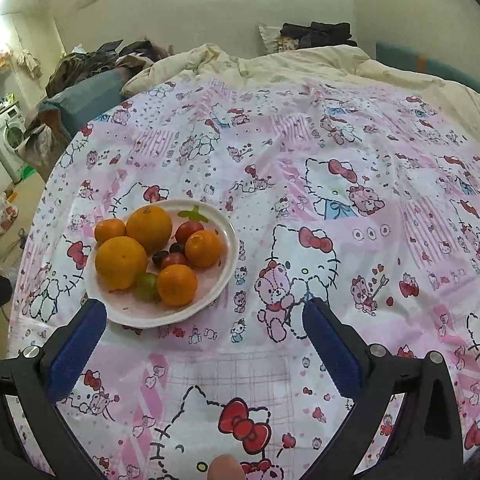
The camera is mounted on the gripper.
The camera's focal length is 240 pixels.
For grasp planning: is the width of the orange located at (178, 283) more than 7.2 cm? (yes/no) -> no
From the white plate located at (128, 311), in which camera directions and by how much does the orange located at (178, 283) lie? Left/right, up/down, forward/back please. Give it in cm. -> right 6.0 cm / up 3.8 cm / back 1.3 cm
